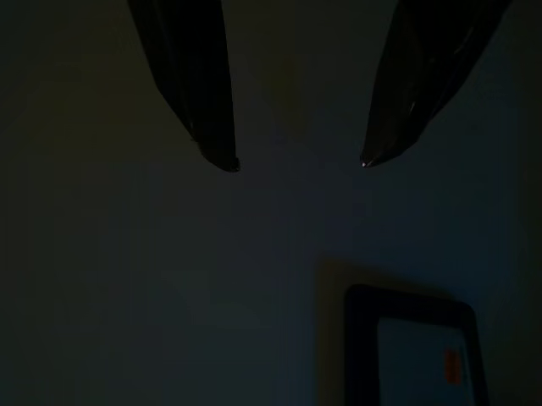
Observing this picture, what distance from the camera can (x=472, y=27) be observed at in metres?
0.057

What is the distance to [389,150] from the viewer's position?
87 mm

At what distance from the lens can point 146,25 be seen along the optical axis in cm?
5.9

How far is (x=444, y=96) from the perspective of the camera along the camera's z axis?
0.231 feet

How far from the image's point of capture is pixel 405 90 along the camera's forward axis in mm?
72
